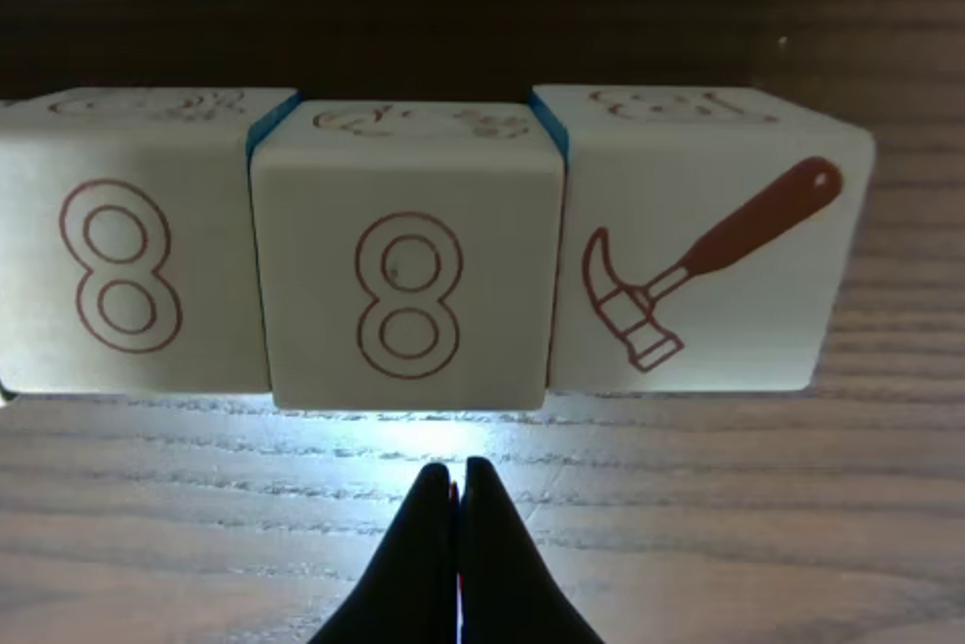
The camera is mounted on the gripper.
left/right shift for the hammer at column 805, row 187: right 0.036 meters
